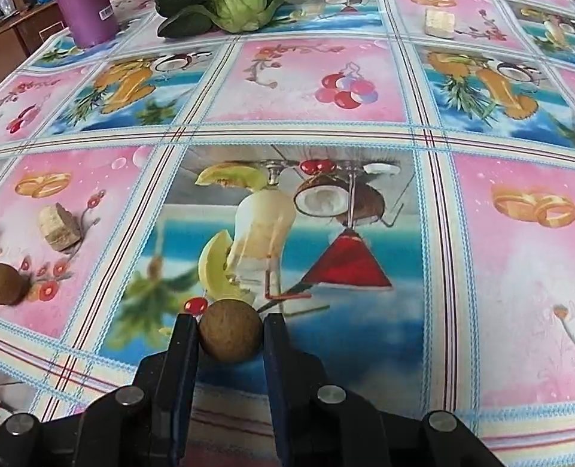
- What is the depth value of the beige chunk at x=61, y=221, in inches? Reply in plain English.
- Its depth is about 6.0 inches.
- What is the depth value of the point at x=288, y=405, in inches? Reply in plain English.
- Its depth is about 3.1 inches.
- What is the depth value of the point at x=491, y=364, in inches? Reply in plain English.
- Its depth is about 4.5 inches.
